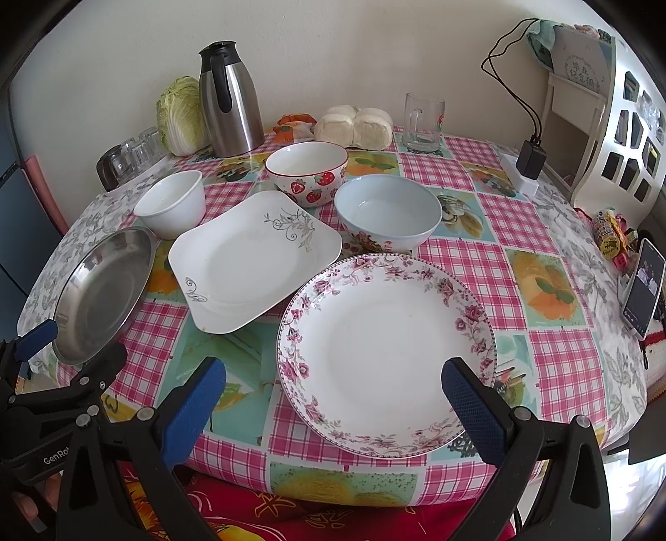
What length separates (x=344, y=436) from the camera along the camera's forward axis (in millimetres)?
157

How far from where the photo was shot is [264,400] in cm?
19.2

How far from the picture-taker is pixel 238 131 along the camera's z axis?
0.45m

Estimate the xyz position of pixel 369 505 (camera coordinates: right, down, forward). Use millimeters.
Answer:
(29, 171, 143)

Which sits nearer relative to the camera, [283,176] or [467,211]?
[283,176]

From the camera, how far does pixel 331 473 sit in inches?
6.05

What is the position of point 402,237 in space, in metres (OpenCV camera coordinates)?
(0.063, -0.043, 0.218)

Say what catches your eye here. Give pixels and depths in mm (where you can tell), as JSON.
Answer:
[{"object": "blue bowl", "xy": [387, 214], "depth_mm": 281}, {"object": "glass mug", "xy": [423, 121]}, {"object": "floral plate", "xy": [387, 350], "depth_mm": 210}, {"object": "strawberry bowl", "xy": [307, 173]}]

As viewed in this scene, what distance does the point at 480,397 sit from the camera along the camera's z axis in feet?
0.23

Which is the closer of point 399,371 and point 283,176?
point 399,371

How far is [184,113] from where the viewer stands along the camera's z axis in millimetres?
412

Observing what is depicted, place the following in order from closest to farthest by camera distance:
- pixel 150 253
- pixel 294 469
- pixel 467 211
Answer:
1. pixel 294 469
2. pixel 150 253
3. pixel 467 211

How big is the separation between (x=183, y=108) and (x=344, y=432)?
0.66m

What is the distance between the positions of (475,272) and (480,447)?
23.7 centimetres

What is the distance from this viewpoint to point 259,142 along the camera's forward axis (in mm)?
496

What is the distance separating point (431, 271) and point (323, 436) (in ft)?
0.57

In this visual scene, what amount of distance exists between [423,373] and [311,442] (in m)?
0.11

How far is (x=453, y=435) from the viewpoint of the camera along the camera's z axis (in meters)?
0.14
